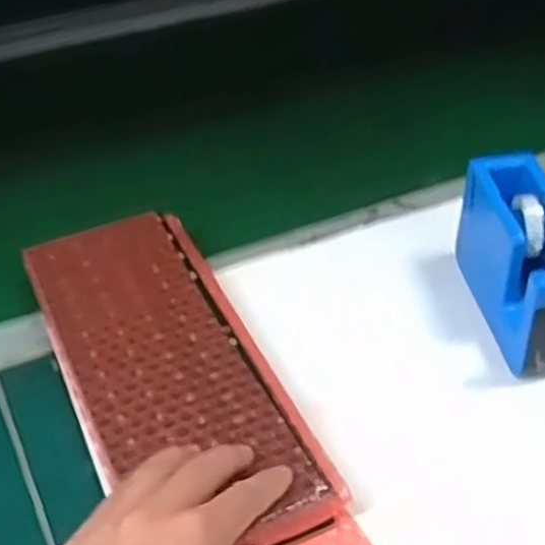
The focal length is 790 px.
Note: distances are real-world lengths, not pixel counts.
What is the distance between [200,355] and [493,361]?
0.180 meters

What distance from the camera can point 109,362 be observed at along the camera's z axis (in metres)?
0.480

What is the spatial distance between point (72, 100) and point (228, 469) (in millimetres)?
737

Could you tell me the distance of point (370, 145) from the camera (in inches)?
40.52

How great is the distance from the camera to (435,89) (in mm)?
1040

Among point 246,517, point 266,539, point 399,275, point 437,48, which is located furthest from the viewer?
point 437,48

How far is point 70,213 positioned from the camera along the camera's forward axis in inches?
40.84

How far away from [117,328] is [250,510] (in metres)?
0.186

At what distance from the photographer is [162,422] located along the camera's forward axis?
440 millimetres

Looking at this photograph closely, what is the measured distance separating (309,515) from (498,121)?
81.6 cm

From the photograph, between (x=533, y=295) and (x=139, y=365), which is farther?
(x=139, y=365)

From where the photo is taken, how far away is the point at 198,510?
1.074 feet

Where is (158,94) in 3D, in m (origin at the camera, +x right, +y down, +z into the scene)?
(-0.130, -0.205, 1.044)

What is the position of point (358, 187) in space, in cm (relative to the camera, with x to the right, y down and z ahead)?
(11.3, -10.5, 104.9)

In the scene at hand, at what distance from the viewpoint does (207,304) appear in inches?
20.17

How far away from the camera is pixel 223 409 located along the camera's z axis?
44.3cm

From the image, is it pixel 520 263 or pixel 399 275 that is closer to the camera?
pixel 520 263

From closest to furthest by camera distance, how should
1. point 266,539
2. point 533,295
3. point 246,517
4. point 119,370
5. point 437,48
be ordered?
1. point 246,517
2. point 266,539
3. point 533,295
4. point 119,370
5. point 437,48

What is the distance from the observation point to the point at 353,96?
3.352ft

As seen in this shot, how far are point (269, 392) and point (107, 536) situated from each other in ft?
0.465

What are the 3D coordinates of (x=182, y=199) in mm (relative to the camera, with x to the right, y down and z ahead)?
(-108, -85, 1069)

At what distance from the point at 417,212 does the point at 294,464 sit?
0.885 feet

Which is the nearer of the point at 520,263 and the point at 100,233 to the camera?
the point at 520,263
